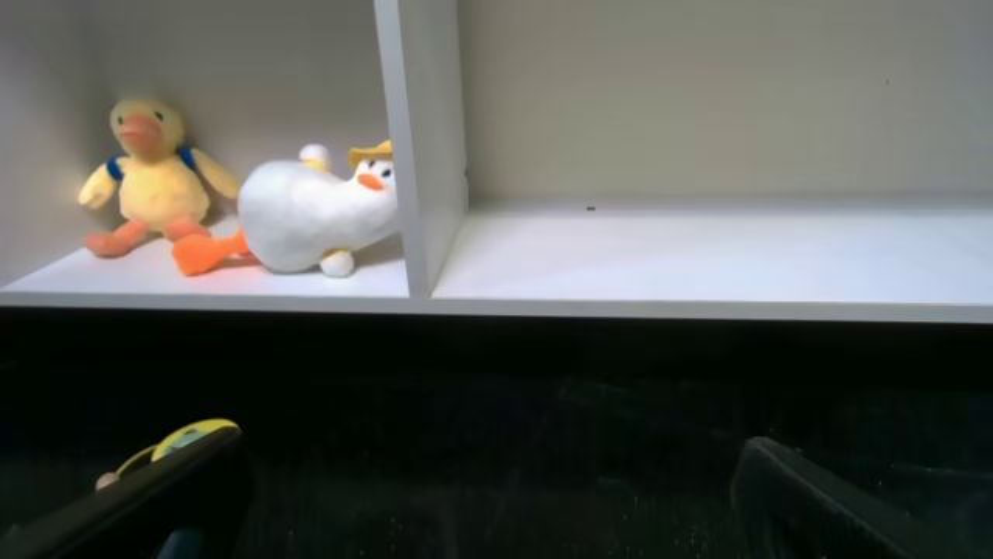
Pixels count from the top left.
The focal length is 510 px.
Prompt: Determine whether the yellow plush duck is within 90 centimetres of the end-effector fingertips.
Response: yes

